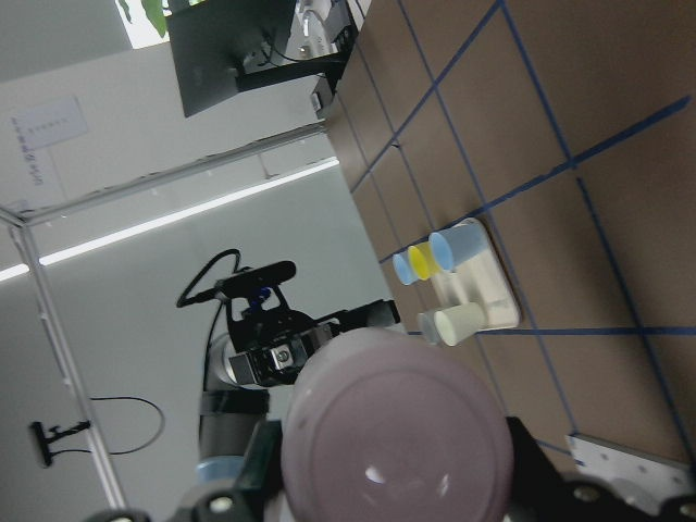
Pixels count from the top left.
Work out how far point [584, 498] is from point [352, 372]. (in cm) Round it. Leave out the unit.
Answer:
6
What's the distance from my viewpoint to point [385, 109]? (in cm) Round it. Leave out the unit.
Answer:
114
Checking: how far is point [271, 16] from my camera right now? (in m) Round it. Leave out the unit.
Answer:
1.23
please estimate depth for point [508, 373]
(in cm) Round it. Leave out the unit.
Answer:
106
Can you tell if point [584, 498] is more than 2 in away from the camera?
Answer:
yes
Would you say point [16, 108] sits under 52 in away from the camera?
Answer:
no
